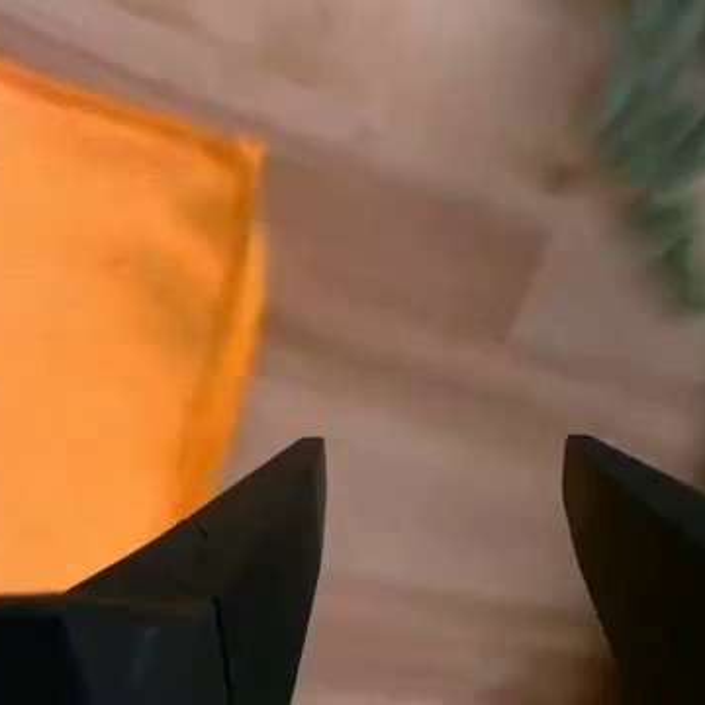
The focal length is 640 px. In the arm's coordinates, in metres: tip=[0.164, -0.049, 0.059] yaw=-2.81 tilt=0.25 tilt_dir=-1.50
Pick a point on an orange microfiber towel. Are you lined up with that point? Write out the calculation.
Orange microfiber towel: pixel (8, 255)
Going straight down, the gripper lands at: (409, 387)
Offset right in the image ≈ -0.107 m
Offset up in the image ≈ 0.038 m
Image right, in the arm's axes = (cos(yaw), sin(yaw)) = (cos(-2.81), sin(-2.81)) = (-0.946, -0.326)
Image up, in the arm's axes = (-sin(yaw), cos(yaw)) = (0.326, -0.946)
Move = offset right · image right + offset up · image up = -0.107 · (-0.946, -0.326) + 0.038 · (0.326, -0.946) = (0.114, -0.001) m
Goal = tip + move = (0.164, -0.049) + (0.114, -0.001) = (0.278, -0.050) m
Distance to move = √(0.114² + (-0.001)²) = 0.114 m
Lined up (within 0.02 m)? 0.114 ≥ 0.02, so no
